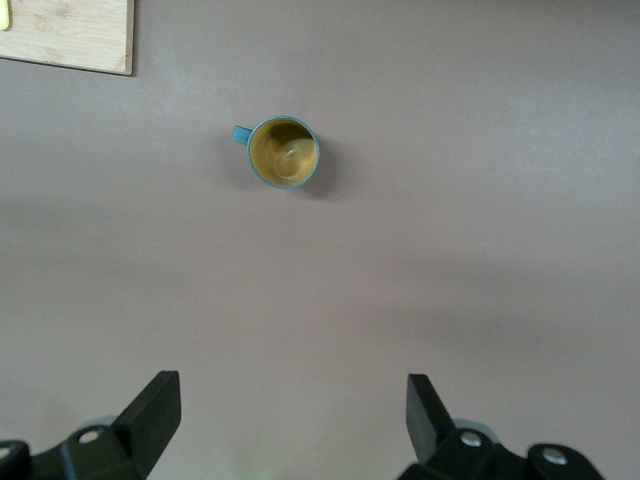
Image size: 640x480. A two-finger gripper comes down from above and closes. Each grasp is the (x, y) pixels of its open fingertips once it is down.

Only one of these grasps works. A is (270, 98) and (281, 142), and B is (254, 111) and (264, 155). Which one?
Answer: A

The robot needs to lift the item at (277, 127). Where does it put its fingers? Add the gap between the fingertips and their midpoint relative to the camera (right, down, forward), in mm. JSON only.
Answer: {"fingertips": [[238, 159], [273, 151]], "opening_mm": 44, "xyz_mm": [-81, -105, 471]}

